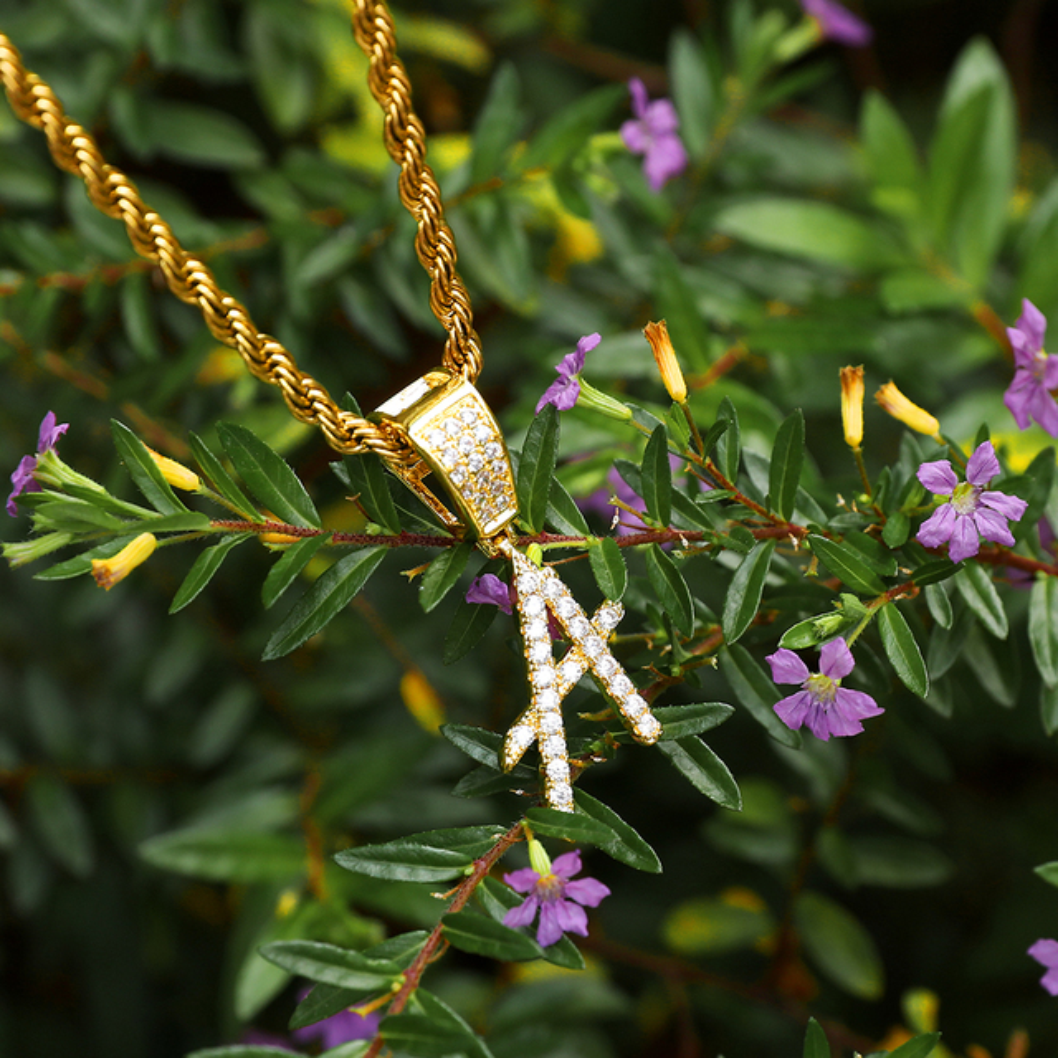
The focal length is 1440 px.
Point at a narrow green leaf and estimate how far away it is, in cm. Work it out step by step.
Pixel: (331, 964)
Edges: (260, 949), (397, 977)
Apparent span = sqrt((397 - 260)^2 + (977 - 949)^2) = 140 px
Physical span: about 1.1 cm
Depth = focal length * physical span / apparent span = 1440 * 1.1 / 140 = 11.3 cm
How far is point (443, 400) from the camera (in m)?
0.128
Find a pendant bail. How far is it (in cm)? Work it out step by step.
Pixel: (453, 452)
Edges: (415, 381), (498, 533)
Apparent span = sqrt((498 - 415)^2 + (533 - 381)^2) = 173 px
Physical span: about 1.5 cm
Depth = focal length * physical span / apparent span = 1440 * 1.5 / 173 = 12.5 cm
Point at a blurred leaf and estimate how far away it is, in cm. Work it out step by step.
Pixel: (324, 600)
Edges: (263, 660), (384, 548)
Apparent span = sqrt((384 - 263)^2 + (660 - 548)^2) = 165 px
Physical span: about 1.4 cm
Depth = focal length * physical span / apparent span = 1440 * 1.4 / 165 = 12.2 cm
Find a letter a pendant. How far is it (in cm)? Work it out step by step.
Pixel: (538, 590)
Edges: (425, 376), (571, 809)
Apparent span = sqrt((571 - 425)^2 + (809 - 376)^2) = 457 px
Physical span: about 4.0 cm
Depth = focal length * physical span / apparent span = 1440 * 4.0 / 457 = 12.6 cm
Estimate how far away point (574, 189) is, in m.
0.183
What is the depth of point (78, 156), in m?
0.137
